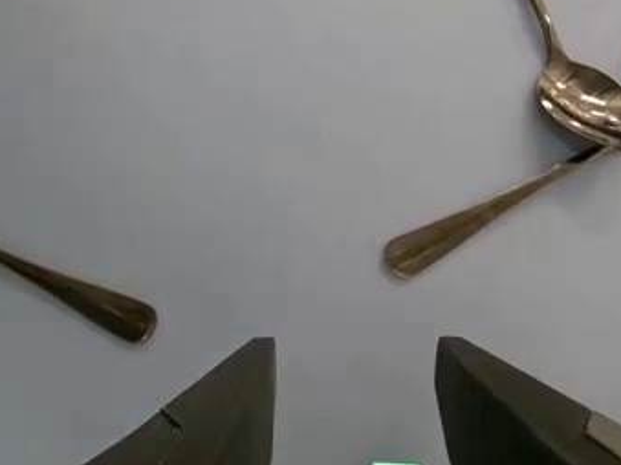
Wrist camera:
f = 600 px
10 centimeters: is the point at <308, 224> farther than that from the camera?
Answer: yes
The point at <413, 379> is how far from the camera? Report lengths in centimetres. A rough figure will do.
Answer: The camera is 23 centimeters from the point at <413, 379>.
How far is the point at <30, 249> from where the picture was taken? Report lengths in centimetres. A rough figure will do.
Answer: Its depth is about 25 centimeters.
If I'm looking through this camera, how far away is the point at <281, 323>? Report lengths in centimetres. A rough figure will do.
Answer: Its depth is about 24 centimeters.
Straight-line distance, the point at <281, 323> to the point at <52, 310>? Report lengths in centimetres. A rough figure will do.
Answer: Approximately 9 centimeters.
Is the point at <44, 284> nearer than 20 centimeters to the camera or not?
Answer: no
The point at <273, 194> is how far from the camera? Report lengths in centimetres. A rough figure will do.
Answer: Depth: 26 centimeters.
